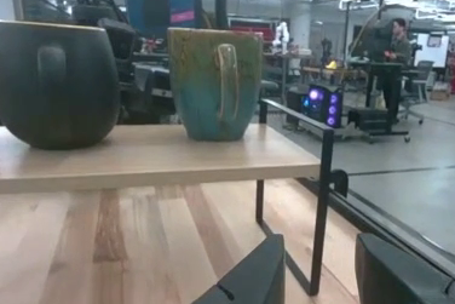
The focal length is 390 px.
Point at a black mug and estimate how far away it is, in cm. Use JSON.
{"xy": [53, 67], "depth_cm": 31.3}
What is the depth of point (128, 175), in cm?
31.2
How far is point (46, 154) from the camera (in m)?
0.34
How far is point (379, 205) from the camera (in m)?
2.91
